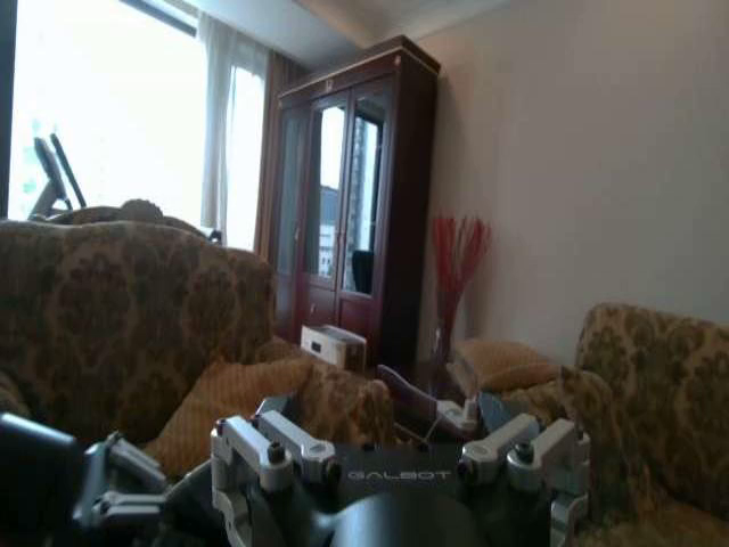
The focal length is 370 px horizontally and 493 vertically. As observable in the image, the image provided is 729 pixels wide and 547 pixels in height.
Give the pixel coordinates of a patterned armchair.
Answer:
[114, 319]

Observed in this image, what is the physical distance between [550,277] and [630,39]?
92.0 centimetres

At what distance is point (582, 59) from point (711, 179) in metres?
0.727

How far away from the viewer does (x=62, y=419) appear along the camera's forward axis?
0.993 metres

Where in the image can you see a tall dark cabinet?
[346,205]

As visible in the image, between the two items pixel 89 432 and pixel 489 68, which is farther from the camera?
pixel 489 68

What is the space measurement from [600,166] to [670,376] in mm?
847

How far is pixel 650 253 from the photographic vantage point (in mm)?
1680

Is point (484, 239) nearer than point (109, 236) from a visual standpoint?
No

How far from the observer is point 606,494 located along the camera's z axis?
1113mm

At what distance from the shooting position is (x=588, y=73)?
1.887 meters

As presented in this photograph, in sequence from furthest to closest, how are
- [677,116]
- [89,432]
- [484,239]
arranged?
[484,239], [677,116], [89,432]

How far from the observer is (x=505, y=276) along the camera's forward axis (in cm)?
216.8

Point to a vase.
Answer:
(441, 344)

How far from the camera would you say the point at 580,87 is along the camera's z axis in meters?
1.918

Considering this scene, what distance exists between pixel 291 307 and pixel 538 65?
2.050 metres

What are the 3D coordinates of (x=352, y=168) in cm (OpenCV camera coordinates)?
(-10.3, -56.2, 254.2)

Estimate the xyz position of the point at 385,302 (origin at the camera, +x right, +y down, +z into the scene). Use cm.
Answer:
(11.4, 11.8, 235.7)

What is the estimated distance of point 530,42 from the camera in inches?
83.58

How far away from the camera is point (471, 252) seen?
223.3 cm
